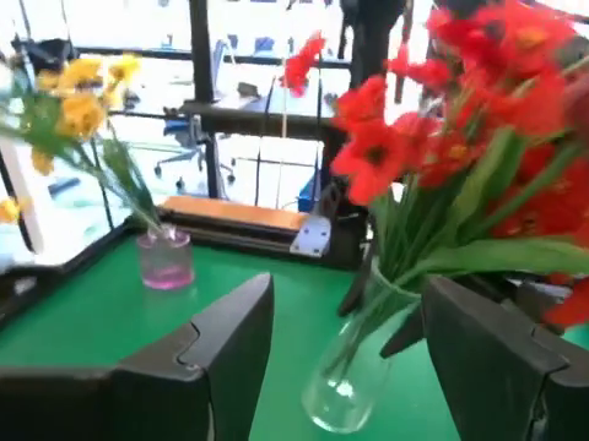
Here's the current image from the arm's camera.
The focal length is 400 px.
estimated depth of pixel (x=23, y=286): 52 cm
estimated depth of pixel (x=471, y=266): 24 cm
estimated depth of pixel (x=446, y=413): 37 cm
